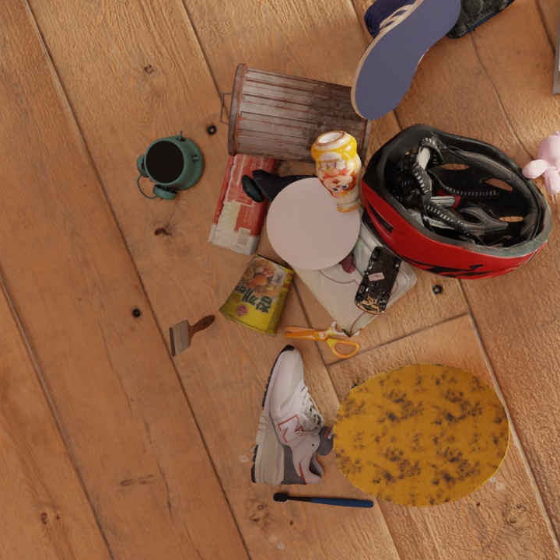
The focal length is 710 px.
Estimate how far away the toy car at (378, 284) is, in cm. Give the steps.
Opposite edges: (389, 250), (365, 312)
Real size parallel to the image plane ≈ 9.4 cm
Apparent size = √((389 - 365)² + (312 - 250)²) = 66 px
Depth = focal length · real size / apparent size = 710 · 9.4 / 66 = 101.1 cm
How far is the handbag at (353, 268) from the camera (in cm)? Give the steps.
Opposite edges: (333, 322), (409, 263)
Real size parallel to the image plane ≈ 14.5 cm
Apparent size = √((409 - 333)² + (322 - 263)²) = 96 px
Depth = focal length · real size / apparent size = 710 · 14.5 / 96 = 107.2 cm
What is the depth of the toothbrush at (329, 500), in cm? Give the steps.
Opposite edges: (272, 496), (373, 504)
Real size parallel to the image plane ≈ 16.6 cm
Apparent size = √((373 - 272)² + (504 - 496)²) = 101 px
Depth = focal length · real size / apparent size = 710 · 16.6 / 101 = 116.7 cm
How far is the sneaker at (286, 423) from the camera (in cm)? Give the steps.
Opposite edges: (295, 347), (270, 485)
Real size parallel to the image plane ≈ 22.3 cm
Apparent size = √((295 - 270)² + (485 - 347)²) = 140 px
Depth = focal length · real size / apparent size = 710 · 22.3 / 140 = 113.1 cm
